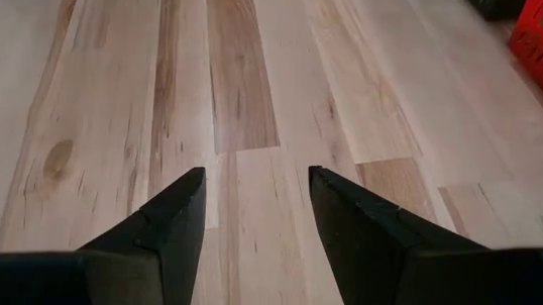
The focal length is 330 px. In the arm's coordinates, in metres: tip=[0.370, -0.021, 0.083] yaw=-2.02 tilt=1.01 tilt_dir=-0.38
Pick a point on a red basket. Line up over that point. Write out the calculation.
Red basket: pixel (530, 36)
Spot straight below the gripper: (268, 255)
Error right in the picture: about 0.189 m
Error up in the picture: about 0.132 m
Picture right, in the arm's axes = (cos(yaw), sin(yaw)) = (cos(-2.02), sin(-2.02)) = (-0.434, -0.901)
Picture up, in the arm's axes = (-sin(yaw), cos(yaw)) = (0.901, -0.434)
Move = error right * picture right + error up * picture up = 0.189 * (-0.434, -0.901) + 0.132 * (0.901, -0.434) = (0.037, -0.228) m
New position = tip + move = (0.370, -0.021) + (0.037, -0.228) = (0.407, -0.249) m
Distance to move = sqrt(0.037^2 + (-0.228)^2) = 0.231 m
Lined up already (within 0.02 m)? 0.231 >= 0.02, so no
